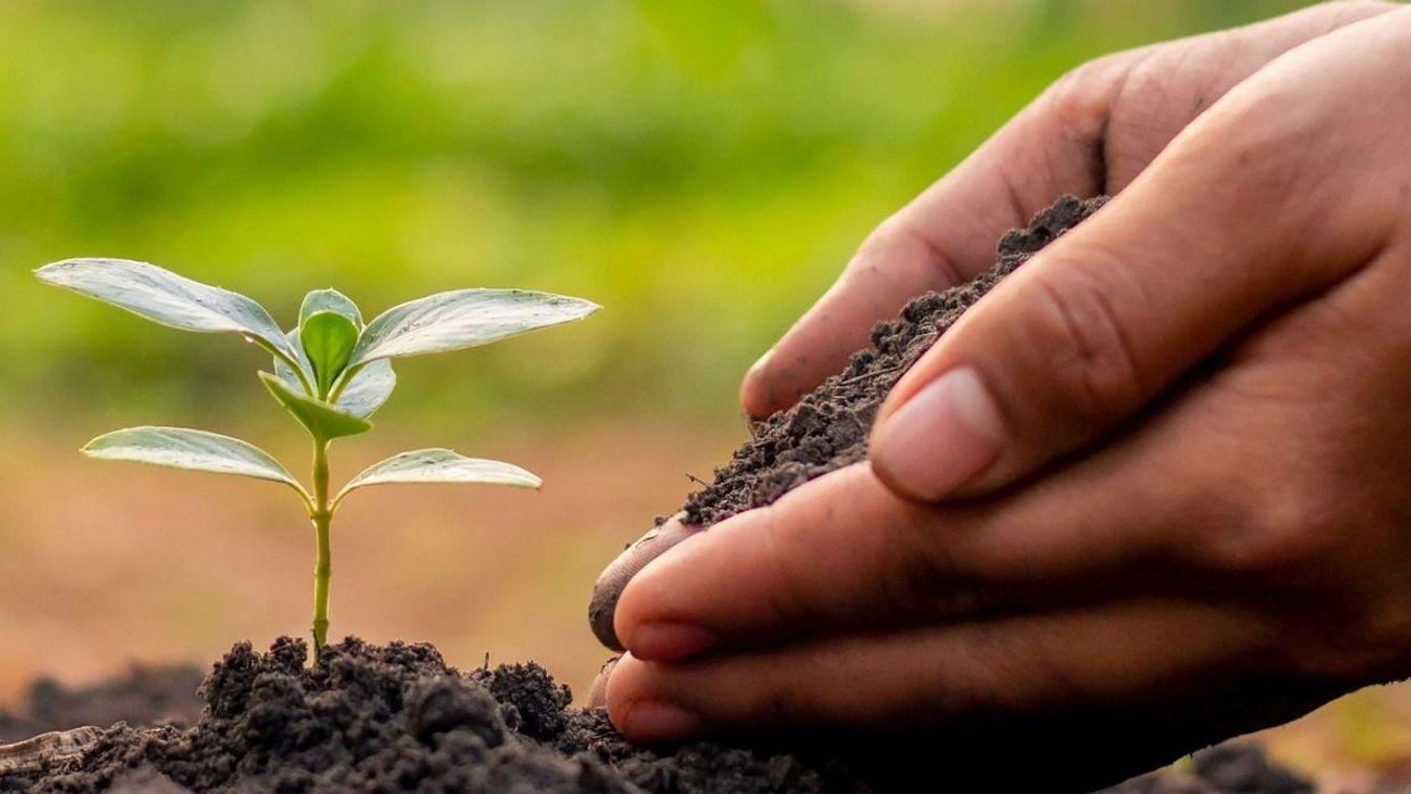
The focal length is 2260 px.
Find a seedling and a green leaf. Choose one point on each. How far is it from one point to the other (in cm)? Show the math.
Seedling: at (315, 381), depth: about 30.3 cm
Green leaf: at (168, 298), depth: about 28.7 cm
Gap in the image plane: about 1.9 cm
Depth gap = 30.3 - 28.7 = 1.6 cm
Total distance = sqrt(gap in the image plane^2 + depth gap^2) = sqrt(1.9^2 + 1.6^2) = 2.5 cm
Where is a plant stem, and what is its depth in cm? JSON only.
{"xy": [324, 534], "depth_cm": 29.3}
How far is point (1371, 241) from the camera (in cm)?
27.9
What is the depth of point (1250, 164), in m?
0.27
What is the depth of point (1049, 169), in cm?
40.0
